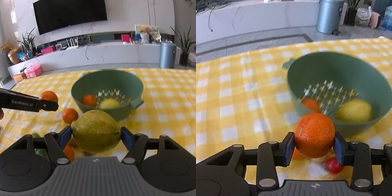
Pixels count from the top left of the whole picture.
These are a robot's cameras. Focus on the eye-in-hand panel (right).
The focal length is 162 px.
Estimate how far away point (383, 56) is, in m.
0.555
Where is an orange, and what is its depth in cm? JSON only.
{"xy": [314, 135], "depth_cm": 12.8}
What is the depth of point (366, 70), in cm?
34.2
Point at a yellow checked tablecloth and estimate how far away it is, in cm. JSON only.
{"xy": [206, 104], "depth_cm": 29.2}
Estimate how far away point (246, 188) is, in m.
0.054
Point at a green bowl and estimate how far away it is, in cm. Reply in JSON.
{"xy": [379, 87], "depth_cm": 31.7}
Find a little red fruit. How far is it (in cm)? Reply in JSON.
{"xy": [333, 165], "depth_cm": 22.8}
